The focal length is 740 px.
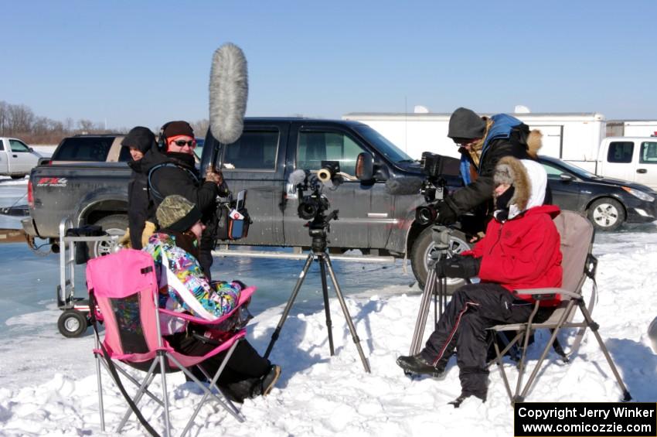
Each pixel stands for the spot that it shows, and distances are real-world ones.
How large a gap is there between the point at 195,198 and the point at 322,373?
4.90ft

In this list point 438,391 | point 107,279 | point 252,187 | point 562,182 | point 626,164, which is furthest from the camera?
point 626,164

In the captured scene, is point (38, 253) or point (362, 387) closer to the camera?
point (362, 387)

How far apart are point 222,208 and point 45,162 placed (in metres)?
9.56

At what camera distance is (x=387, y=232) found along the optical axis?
8062 millimetres

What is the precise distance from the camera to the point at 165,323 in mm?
4039

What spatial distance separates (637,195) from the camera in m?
13.7

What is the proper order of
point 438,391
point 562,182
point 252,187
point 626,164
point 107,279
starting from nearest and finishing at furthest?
point 107,279 → point 438,391 → point 252,187 → point 562,182 → point 626,164

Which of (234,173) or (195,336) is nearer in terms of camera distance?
(195,336)

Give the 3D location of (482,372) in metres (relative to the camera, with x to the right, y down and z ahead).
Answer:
(0.92, 0.92, 4.41)

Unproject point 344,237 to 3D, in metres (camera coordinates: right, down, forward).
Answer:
(0.18, 0.21, 8.16)

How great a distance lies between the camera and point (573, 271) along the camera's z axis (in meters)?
4.73

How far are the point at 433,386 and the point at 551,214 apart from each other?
1.34 metres

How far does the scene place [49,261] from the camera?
34.5 ft

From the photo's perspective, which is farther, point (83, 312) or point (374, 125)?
point (374, 125)

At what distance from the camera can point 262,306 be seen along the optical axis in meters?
7.60

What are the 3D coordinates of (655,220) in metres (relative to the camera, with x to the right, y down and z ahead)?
(6.07, 0.03, 13.66)

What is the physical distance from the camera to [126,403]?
14.8 feet

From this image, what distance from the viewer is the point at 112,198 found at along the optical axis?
8.80 m

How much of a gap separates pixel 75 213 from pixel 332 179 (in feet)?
14.7

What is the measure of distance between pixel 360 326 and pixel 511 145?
200 cm

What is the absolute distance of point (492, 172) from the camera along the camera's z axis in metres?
5.01

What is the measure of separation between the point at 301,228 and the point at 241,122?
2.83 m
